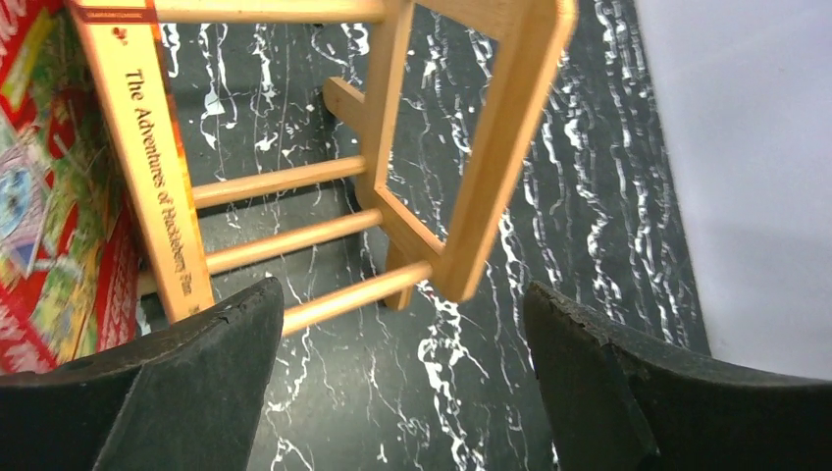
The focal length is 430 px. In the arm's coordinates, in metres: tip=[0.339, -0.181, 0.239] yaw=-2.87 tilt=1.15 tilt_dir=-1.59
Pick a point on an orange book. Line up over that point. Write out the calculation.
Orange book: at (117, 25)
Spot straight below the gripper: (256, 306)
Gap right in the image ≈ -0.092 m
Gap up in the image ≈ 0.071 m
Image right, in the arm's axes = (cos(yaw), sin(yaw)) = (cos(-2.87), sin(-2.87)) = (-0.963, -0.268)
Image up, in the arm's axes = (-sin(yaw), cos(yaw)) = (0.268, -0.963)
Move = gap right × image right + gap up × image up = -0.092 × (-0.963, -0.268) + 0.071 × (0.268, -0.963) = (0.108, -0.044) m
Target = tip + move = (0.339, -0.181) + (0.108, -0.044) = (0.447, -0.225) m
Length of the move = √(0.108² + (-0.044)²) = 0.117 m
Lined up to begin with (within 0.02 m)? 0.117 ≥ 0.02, so no
